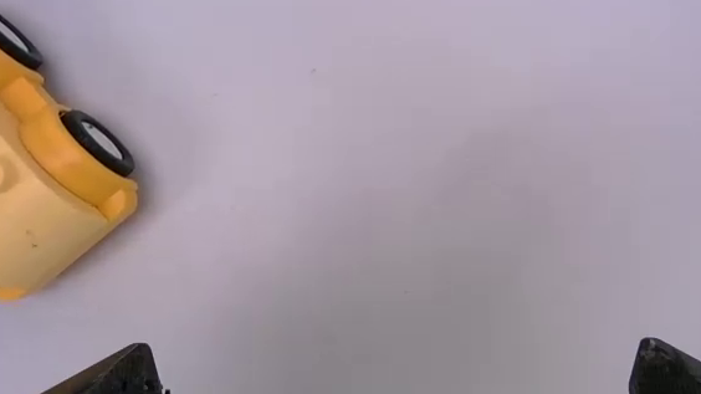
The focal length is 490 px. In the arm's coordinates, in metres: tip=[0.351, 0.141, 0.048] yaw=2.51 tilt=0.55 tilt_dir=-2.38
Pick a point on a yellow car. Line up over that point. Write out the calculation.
Yellow car: at (64, 188)
Where the gripper would land: (372, 305)
Gap right in the picture ≈ -0.091 m
Gap up in the picture ≈ 0.040 m
Picture right, in the arm's axes = (cos(yaw), sin(yaw)) = (cos(2.51), sin(2.51)) = (-0.807, 0.590)
Picture up, in the arm's axes = (-sin(yaw), cos(yaw)) = (-0.590, -0.807)
Move = gap right × picture right + gap up × picture up = -0.091 × (-0.807, 0.590) + 0.040 × (-0.590, -0.807) = (0.050, -0.086) m
Goal = tip + move = (0.351, 0.141) + (0.050, -0.086) = (0.401, 0.055) m
Length of the move = √(0.050² + (-0.086)²) = 0.099 m
Lined up before moving (within 0.02 m)? 0.099 ≥ 0.02, so no
